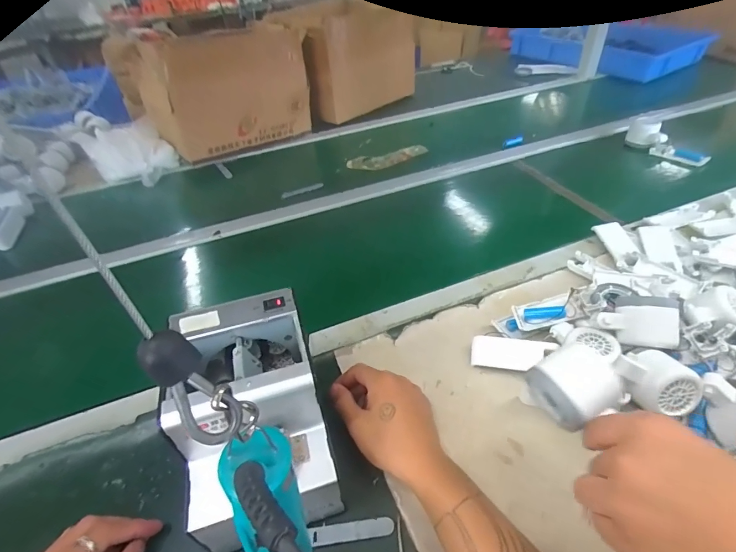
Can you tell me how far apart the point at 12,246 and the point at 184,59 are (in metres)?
0.572

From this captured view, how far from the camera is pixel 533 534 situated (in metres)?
0.357

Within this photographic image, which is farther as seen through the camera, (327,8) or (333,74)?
(327,8)

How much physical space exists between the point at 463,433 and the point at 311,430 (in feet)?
0.576

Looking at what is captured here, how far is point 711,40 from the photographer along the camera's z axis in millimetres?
1323

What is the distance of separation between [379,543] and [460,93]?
132.3 cm

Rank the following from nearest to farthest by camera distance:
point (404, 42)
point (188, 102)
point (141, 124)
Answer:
point (188, 102) < point (141, 124) < point (404, 42)

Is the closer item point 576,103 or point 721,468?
point 721,468

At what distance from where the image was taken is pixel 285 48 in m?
0.999

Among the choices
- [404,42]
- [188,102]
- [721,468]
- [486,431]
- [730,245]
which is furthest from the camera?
[404,42]

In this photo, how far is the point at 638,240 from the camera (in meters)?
0.629

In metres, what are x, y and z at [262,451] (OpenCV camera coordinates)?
(-0.046, 0.077, 0.174)

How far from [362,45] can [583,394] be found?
1.103 m

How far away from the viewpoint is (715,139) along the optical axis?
4.932 ft

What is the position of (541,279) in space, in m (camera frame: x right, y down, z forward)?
(0.262, 0.005, 0.597)

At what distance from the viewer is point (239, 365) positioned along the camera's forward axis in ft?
1.180

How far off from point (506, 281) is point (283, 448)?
493mm

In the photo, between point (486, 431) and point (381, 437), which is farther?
point (486, 431)

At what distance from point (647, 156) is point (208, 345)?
1.029m

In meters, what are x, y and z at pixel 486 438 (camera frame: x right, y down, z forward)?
(0.129, 0.176, 0.430)

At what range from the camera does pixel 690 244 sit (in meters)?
0.603

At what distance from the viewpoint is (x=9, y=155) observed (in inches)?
44.15

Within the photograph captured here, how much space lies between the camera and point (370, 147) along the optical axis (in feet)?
3.451
